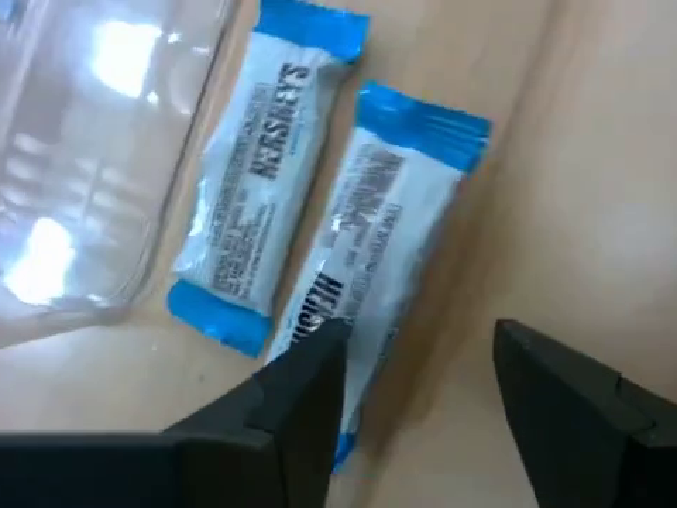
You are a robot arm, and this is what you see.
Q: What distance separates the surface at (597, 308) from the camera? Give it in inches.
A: approximately 4.0in
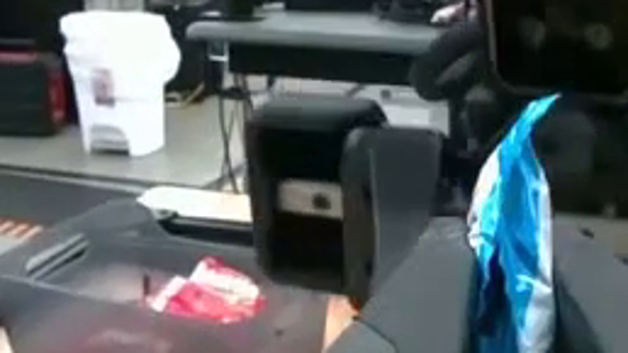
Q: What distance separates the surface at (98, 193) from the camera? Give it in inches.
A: approximately 131.0in
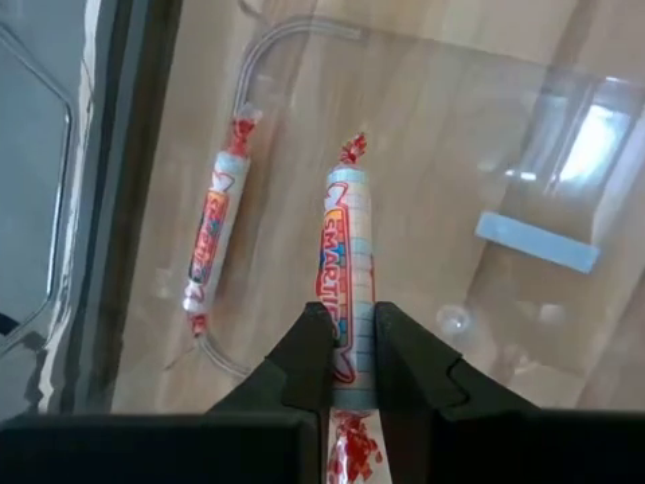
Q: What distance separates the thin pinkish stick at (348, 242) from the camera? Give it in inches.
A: approximately 4.4in
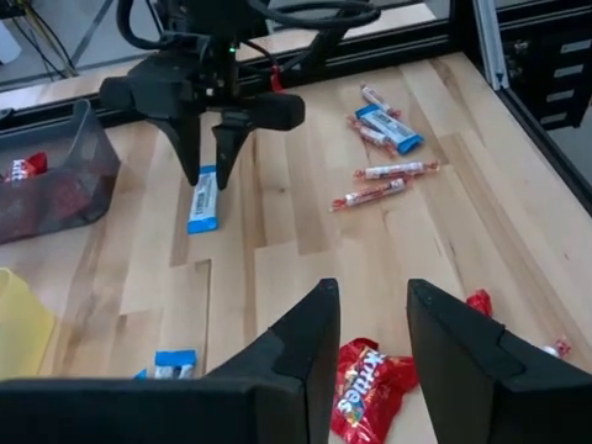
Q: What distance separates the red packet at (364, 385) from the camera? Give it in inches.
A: approximately 11.0in
